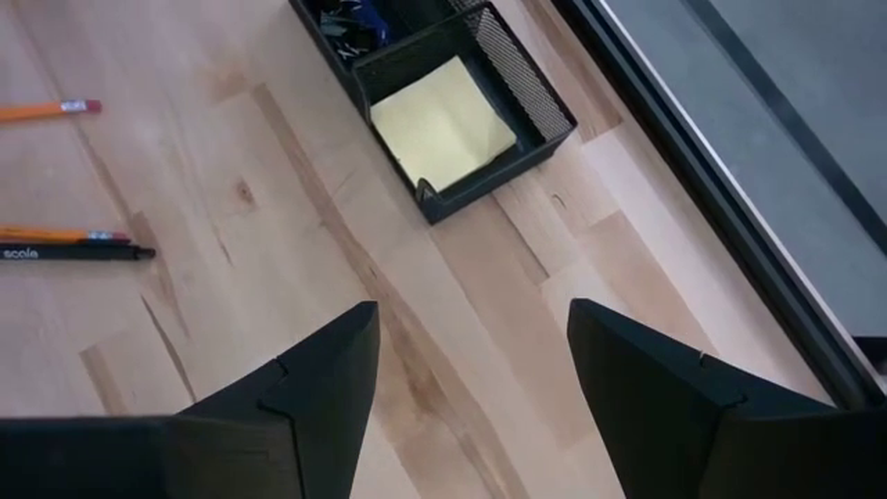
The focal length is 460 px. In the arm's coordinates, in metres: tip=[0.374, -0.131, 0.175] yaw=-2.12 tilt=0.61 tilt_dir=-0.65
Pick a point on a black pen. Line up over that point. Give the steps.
Black pen: pixel (25, 251)
Going straight down, the gripper lands at: (441, 350)
Gap right in the image ≈ -0.255 m
Gap up in the image ≈ 0.058 m
Image right, in the arm's axes = (cos(yaw), sin(yaw)) = (cos(-2.12), sin(-2.12)) = (-0.522, -0.853)
Image up, in the arm's axes = (-sin(yaw), cos(yaw)) = (0.853, -0.522)
Move = gap right · image right + gap up · image up = -0.255 · (-0.522, -0.853) + 0.058 · (0.853, -0.522) = (0.183, 0.187) m
Target = tip + move = (0.374, -0.131) + (0.183, 0.187) = (0.557, 0.056) m
Distance to move = √(0.183² + 0.187²) = 0.262 m
Lined up before moving (within 0.02 m)? 0.262 ≥ 0.02, so no
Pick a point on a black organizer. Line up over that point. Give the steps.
Black organizer: pixel (441, 28)
Going straight down, the gripper lands at: (441, 350)
Gap right in the image ≈ -0.003 m
Gap up in the image ≈ 0.203 m
Image right, in the arm's axes = (cos(yaw), sin(yaw)) = (cos(-2.12), sin(-2.12)) = (-0.522, -0.853)
Image up, in the arm's axes = (-sin(yaw), cos(yaw)) = (0.853, -0.522)
Move = gap right · image right + gap up · image up = -0.003 · (-0.522, -0.853) + 0.203 · (0.853, -0.522) = (0.175, -0.103) m
Target = tip + move = (0.374, -0.131) + (0.175, -0.103) = (0.549, -0.234) m
Distance to move = √(0.175² + (-0.103)²) = 0.203 m
Lined up before moving (within 0.02 m)? 0.203 ≥ 0.02, so no
